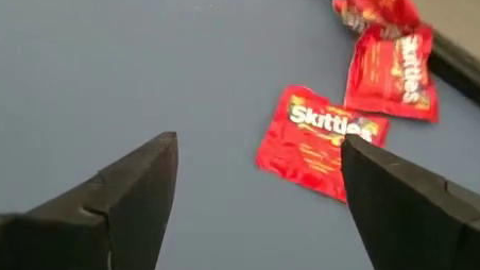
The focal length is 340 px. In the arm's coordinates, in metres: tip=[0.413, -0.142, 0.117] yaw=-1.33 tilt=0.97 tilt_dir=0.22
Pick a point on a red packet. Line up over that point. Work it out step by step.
Red packet: at (323, 142)
Where the gripper would land: (242, 230)
Error right in the image ≈ 0.057 m
Error up in the image ≈ 0.056 m
Image right, in the arm's axes = (cos(yaw), sin(yaw)) = (cos(-1.33), sin(-1.33)) = (0.238, -0.971)
Image up, in the arm's axes = (-sin(yaw), cos(yaw)) = (0.971, 0.238)
Move = error right × image right + error up × image up = 0.057 × (0.238, -0.971) + 0.056 × (0.971, 0.238) = (0.068, -0.042) m
Target = tip + move = (0.413, -0.142) + (0.068, -0.042) = (0.481, -0.184) m
Distance to move = √(0.068² + (-0.042)²) = 0.080 m
Lined up before moving (within 0.02 m)? 0.080 ≥ 0.02, so no
